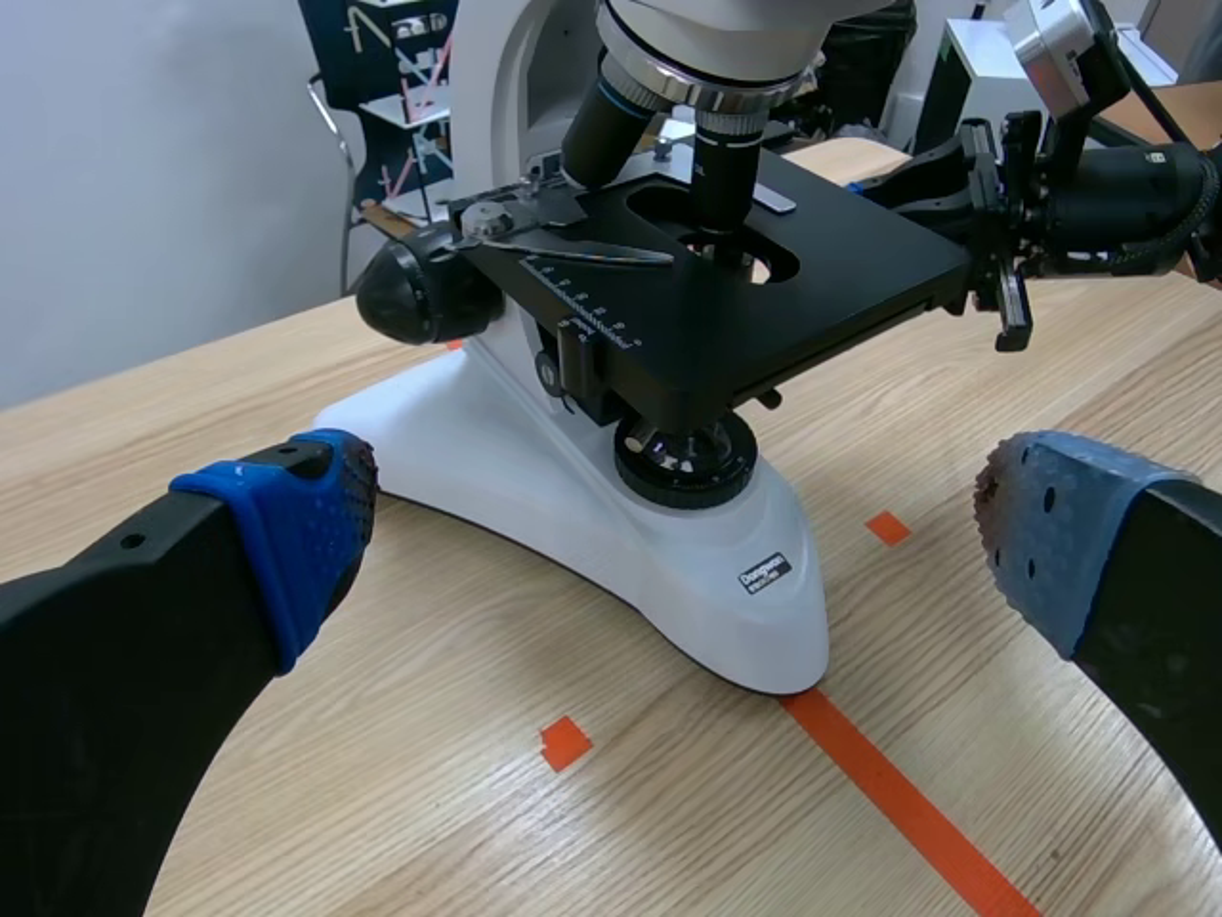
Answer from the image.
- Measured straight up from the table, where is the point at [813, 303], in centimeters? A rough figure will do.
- 18 centimetres.
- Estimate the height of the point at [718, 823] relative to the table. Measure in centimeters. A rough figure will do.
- 0 centimetres.
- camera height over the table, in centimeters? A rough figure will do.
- 31 centimetres.
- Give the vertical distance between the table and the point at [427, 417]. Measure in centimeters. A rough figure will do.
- 5 centimetres.
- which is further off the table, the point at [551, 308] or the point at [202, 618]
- The point at [202, 618].
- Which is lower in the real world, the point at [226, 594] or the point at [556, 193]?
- The point at [556, 193].
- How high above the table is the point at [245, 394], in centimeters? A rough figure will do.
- 0 centimetres.
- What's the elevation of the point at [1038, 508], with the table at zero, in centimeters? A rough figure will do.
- 24 centimetres.
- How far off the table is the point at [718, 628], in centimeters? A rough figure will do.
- 4 centimetres.
